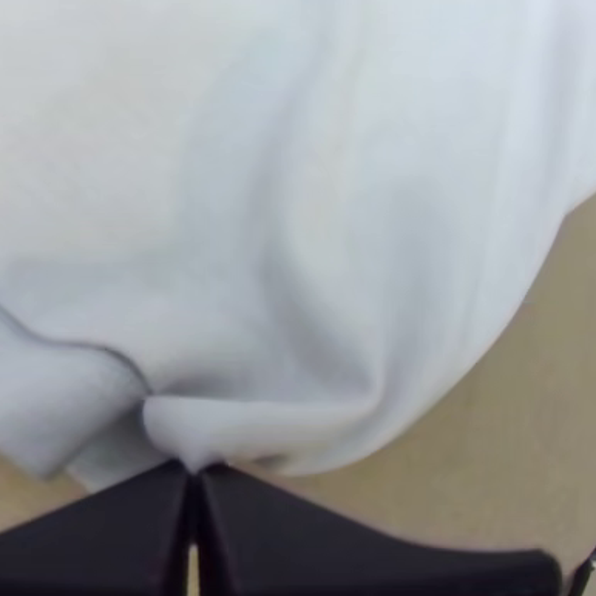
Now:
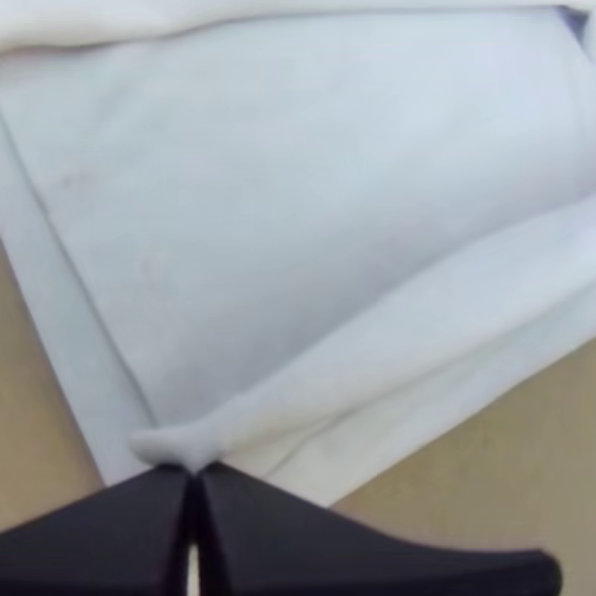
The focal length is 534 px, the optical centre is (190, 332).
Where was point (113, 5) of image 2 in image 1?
out of view
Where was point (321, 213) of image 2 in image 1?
out of view
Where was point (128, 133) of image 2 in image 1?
out of view
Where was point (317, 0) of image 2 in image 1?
out of view
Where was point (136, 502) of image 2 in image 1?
on the gripper
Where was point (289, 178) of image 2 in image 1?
out of view
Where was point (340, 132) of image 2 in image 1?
out of view
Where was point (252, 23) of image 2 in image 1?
out of view
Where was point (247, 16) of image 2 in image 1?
out of view
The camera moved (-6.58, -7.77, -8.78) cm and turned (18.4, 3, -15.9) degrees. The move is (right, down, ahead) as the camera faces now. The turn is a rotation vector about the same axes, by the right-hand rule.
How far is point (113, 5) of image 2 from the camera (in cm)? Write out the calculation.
Same point in image 1: out of view, so can't triangulate
Depth by eye ≈ 18.3 cm
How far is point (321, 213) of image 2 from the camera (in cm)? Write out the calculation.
Same point in image 1: out of view, so can't triangulate
Depth by eye ≈ 21.6 cm
